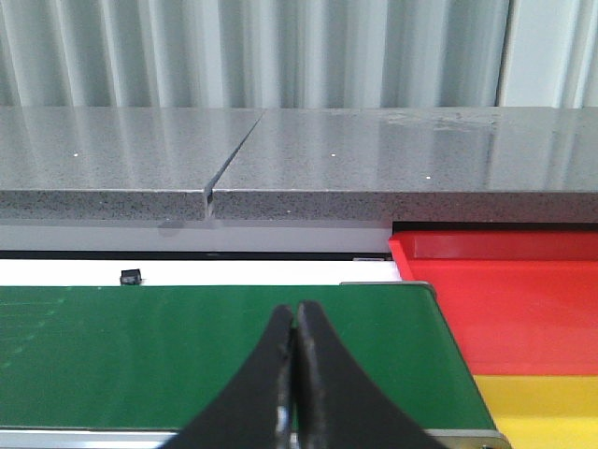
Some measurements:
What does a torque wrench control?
How tightly a bolt is turned

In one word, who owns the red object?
Can't tell; a photo doesn't show who owns it.

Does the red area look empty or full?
It looks empty

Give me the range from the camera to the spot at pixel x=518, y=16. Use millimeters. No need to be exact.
997 mm.

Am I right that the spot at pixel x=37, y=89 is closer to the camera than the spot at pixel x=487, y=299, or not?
No.

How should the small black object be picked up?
Pinch it gently by its sides

